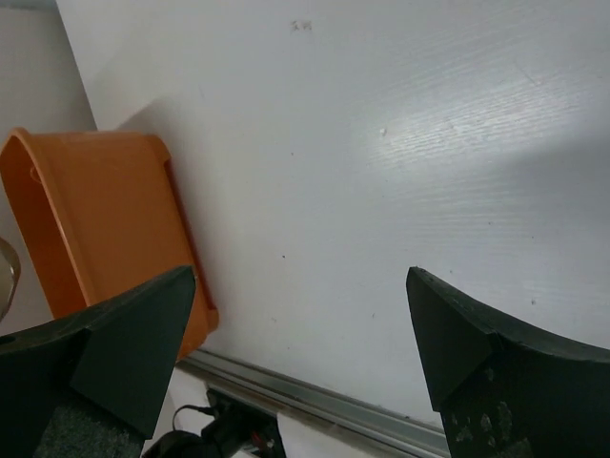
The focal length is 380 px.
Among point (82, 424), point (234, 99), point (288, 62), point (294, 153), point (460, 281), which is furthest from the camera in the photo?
point (234, 99)

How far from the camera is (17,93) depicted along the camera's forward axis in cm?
67.3

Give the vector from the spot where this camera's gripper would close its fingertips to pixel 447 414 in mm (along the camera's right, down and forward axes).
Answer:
(44, 34, -45)

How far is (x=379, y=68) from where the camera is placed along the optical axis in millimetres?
288

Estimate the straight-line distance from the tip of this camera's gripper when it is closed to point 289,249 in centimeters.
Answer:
27.4

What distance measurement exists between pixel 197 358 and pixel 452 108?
0.634 meters

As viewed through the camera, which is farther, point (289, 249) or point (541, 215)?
point (289, 249)

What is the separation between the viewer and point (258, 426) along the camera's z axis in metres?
0.582

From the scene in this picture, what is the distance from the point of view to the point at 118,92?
0.597m

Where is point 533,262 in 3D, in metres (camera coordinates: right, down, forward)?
(0.150, 0.025, 0.253)

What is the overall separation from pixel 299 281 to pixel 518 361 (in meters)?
0.364

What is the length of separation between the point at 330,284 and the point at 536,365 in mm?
334

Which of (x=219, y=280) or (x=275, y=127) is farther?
(x=219, y=280)

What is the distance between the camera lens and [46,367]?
0.222 feet

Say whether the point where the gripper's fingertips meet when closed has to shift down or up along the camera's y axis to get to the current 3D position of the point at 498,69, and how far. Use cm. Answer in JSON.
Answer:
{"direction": "up", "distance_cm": 11.8}

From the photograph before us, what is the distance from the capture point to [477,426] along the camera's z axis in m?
0.084

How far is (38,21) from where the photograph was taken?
2.297 feet

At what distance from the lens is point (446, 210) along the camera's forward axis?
0.284 metres

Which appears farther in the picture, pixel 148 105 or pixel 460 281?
pixel 148 105

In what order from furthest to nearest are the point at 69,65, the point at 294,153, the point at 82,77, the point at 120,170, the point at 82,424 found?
the point at 69,65
the point at 82,77
the point at 120,170
the point at 294,153
the point at 82,424

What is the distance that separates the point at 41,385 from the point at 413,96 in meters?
0.273

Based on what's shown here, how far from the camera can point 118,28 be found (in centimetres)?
54.1

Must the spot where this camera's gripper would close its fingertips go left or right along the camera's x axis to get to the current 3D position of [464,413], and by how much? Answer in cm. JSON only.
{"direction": "right", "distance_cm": 4.4}

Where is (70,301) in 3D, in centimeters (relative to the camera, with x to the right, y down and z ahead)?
(-42.2, 13.1, 64.1)

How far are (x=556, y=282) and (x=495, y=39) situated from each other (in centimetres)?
16.2

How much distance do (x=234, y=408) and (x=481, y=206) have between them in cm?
53.5

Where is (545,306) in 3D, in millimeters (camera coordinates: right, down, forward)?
(160, 55, 255)
